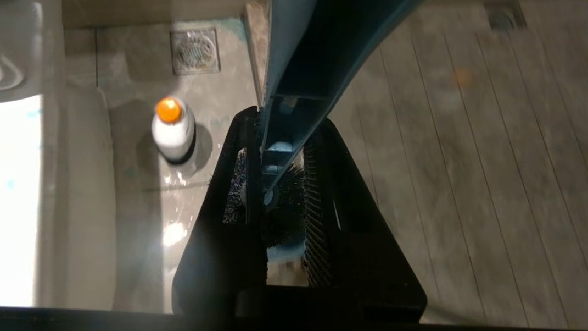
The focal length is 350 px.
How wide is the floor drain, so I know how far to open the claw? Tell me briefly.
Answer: The width across the floor drain works out to 9.6 centimeters.
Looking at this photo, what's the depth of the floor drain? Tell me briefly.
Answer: From the viewpoint of this photo, the floor drain is 73.9 centimeters away.
